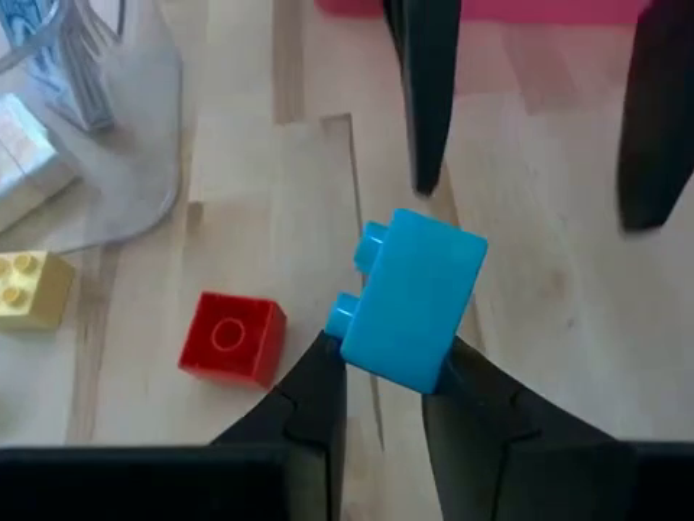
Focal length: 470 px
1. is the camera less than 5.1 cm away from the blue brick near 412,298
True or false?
False.
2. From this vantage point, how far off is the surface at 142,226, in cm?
Roughly 23.3 cm.
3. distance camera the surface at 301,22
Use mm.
Roughly 291 mm.
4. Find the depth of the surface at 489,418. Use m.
Roughly 0.065 m.
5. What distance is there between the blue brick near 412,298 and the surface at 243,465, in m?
Roughly 0.051 m.
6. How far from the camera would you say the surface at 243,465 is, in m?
Roughly 0.035 m.
